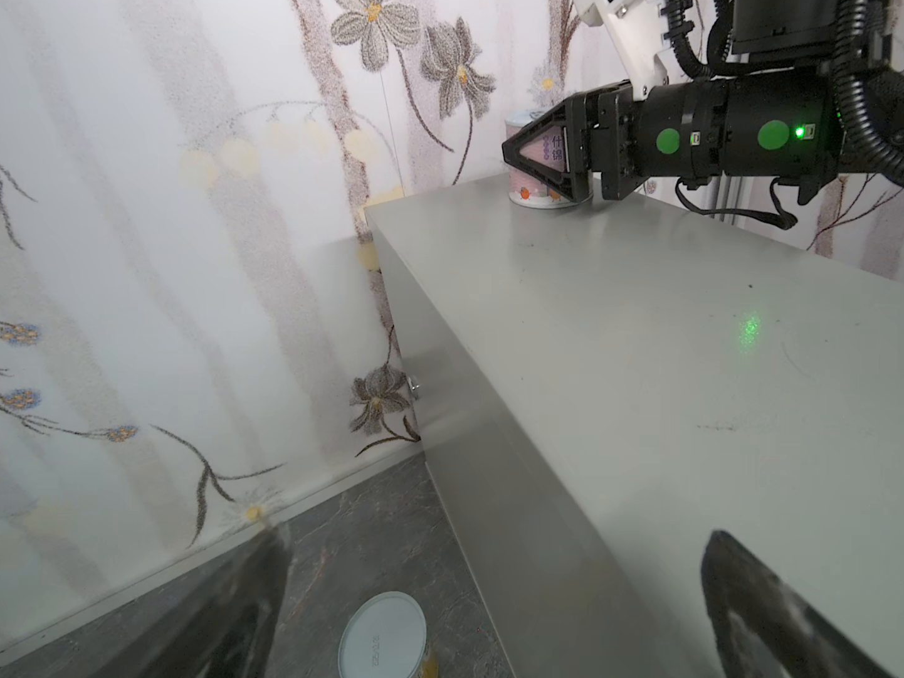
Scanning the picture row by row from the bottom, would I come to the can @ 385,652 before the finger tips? yes
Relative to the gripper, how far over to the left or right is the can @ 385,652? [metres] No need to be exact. 0.09 meters left
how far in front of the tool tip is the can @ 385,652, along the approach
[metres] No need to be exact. 0.13 meters
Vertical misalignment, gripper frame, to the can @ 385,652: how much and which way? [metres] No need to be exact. 0.32 meters down
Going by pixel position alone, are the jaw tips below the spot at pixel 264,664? no
